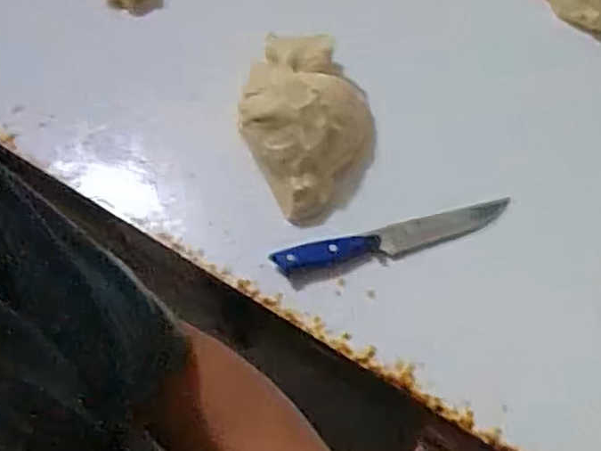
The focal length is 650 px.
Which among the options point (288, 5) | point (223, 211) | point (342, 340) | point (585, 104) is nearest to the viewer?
point (342, 340)

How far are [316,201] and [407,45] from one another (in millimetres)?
308

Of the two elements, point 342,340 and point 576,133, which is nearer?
point 342,340

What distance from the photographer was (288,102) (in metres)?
0.666

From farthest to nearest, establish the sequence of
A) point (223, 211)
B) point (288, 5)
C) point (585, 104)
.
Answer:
1. point (288, 5)
2. point (585, 104)
3. point (223, 211)

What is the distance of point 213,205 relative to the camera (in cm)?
72.0

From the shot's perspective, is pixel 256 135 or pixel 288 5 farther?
pixel 288 5

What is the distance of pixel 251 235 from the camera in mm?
709

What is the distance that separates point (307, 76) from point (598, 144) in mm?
428

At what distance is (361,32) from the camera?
2.895ft

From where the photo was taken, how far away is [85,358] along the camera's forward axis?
38.2 cm

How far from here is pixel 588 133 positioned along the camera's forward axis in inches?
33.62

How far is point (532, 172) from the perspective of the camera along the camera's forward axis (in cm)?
89.9

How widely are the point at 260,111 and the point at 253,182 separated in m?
0.087

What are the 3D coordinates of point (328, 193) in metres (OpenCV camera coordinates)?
(0.031, -0.034, 0.699)

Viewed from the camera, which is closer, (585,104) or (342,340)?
(342,340)

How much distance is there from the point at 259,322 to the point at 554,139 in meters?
0.484

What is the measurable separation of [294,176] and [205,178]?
0.117 meters

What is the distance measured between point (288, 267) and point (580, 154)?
1.522 feet

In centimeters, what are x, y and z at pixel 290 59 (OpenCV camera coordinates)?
(-1.1, -18.4, 72.2)

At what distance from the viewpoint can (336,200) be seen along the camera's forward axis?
2.324ft

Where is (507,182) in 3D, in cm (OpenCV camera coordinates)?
(29.7, -6.2, 91.6)

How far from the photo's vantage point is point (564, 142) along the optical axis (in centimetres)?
86.7
